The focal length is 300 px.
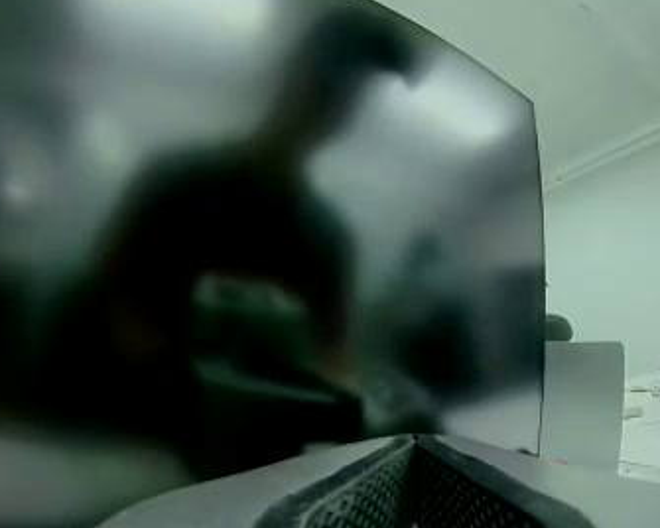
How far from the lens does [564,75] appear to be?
1.98 meters

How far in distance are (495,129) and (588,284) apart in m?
3.19

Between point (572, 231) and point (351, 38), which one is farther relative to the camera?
point (572, 231)

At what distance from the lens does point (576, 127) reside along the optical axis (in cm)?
245.7

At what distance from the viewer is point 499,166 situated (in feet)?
0.58

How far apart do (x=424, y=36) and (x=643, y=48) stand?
3187 mm

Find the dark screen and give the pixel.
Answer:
(154, 221)

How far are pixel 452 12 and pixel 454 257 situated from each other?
273.8 centimetres

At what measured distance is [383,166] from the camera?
15.4cm

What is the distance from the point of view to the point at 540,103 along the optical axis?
2.37 meters

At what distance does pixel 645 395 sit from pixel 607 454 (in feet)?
3.48

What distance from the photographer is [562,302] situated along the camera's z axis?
248.6cm

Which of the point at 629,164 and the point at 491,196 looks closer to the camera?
the point at 491,196

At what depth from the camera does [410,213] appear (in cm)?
15.6

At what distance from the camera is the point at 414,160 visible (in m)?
0.16

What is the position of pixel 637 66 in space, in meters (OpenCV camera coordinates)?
(2.576, -1.932, 1.500)

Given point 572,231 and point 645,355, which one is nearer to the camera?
point 645,355

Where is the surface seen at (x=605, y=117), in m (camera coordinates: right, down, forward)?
(2.834, -1.715, 2.168)
